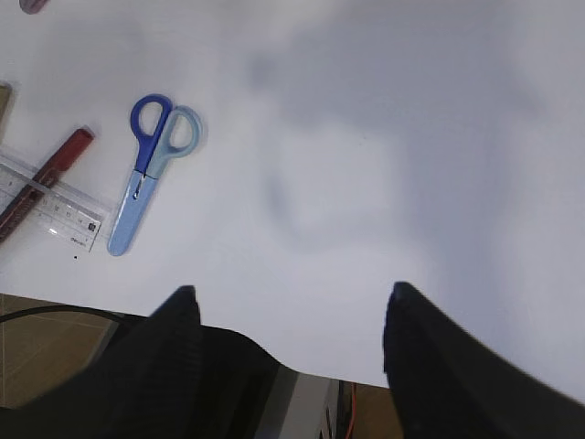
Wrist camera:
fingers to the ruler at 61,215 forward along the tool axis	209 mm.
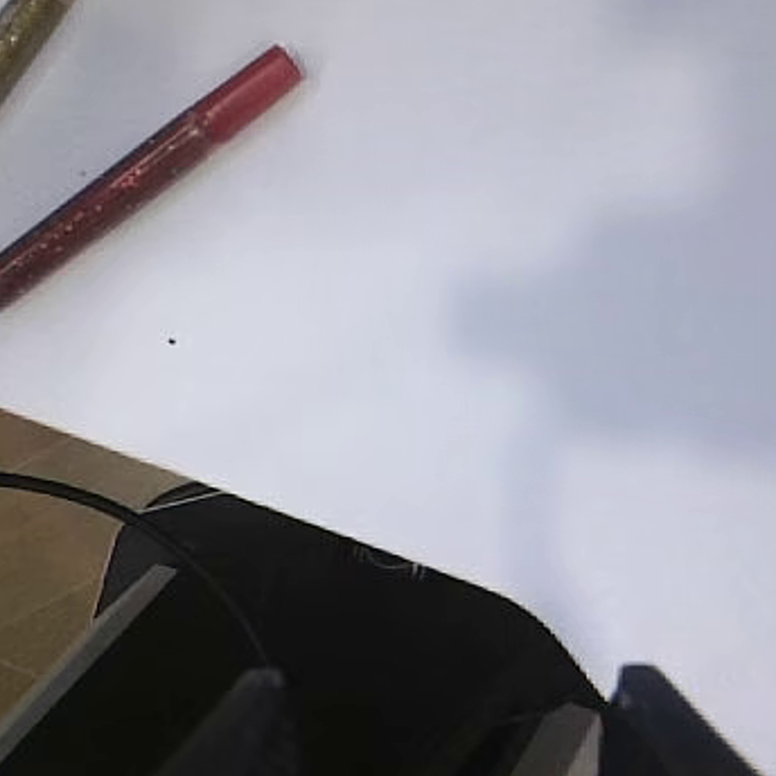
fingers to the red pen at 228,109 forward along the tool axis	254 mm.
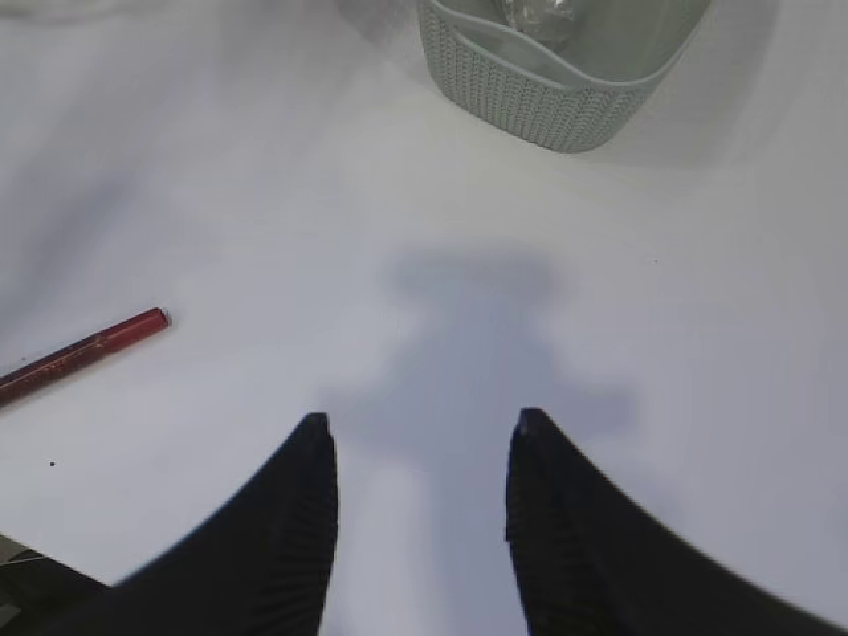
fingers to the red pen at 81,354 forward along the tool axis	214 mm.
